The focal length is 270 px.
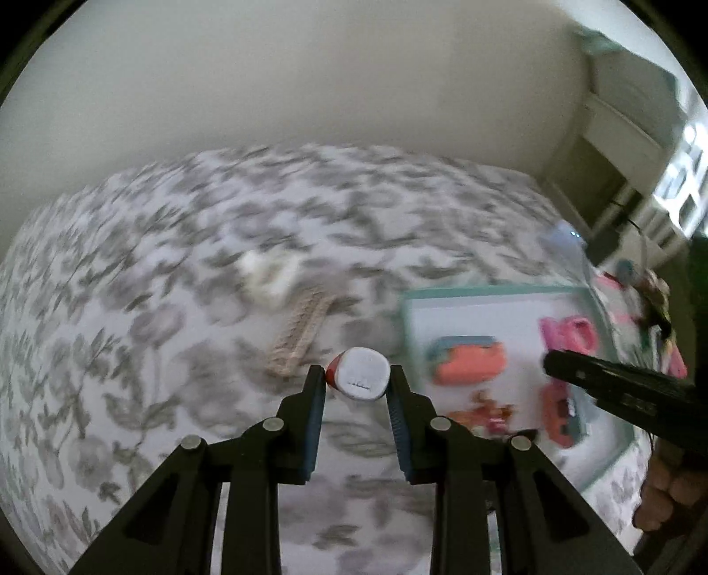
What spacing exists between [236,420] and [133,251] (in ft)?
0.811

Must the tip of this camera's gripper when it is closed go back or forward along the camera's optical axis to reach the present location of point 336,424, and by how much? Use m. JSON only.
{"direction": "forward", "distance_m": 0.064}

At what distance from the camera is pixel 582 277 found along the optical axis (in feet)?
1.070

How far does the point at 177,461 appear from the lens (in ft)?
0.189

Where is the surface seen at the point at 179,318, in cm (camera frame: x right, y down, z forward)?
(-16.4, 1.3, 21.9)

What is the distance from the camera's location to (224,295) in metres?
0.238

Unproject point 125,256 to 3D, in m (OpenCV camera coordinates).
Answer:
(-0.282, -0.058, 0.245)

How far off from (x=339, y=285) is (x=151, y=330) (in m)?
0.192

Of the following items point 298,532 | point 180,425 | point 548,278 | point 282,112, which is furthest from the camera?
point 282,112

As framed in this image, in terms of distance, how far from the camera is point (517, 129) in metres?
0.417

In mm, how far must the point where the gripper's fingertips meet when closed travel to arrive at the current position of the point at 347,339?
102

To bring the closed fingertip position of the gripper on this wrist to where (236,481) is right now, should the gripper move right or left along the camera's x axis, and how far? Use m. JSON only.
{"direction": "left", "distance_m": 0.029}

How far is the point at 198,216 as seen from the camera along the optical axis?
0.928 ft

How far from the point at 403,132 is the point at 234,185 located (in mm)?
323

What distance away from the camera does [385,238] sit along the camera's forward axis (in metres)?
0.296

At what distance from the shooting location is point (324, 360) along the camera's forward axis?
220mm

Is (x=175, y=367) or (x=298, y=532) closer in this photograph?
(x=298, y=532)

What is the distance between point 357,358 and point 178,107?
1.689 ft

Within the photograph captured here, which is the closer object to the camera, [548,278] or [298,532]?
[298,532]

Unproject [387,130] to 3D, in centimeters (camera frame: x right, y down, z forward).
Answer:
(6.4, -32.2, 42.8)

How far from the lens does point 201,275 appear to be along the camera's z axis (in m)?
0.245

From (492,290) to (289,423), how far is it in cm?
23.8

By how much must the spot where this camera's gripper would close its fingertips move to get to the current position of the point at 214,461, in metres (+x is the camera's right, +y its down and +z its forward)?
(-0.042, 0.014, -0.065)

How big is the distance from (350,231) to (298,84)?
0.299m

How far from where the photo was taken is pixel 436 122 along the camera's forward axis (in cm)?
41.8

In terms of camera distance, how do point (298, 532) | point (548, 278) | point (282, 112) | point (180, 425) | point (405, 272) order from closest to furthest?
point (298, 532), point (180, 425), point (405, 272), point (548, 278), point (282, 112)

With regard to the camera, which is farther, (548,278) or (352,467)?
(548,278)
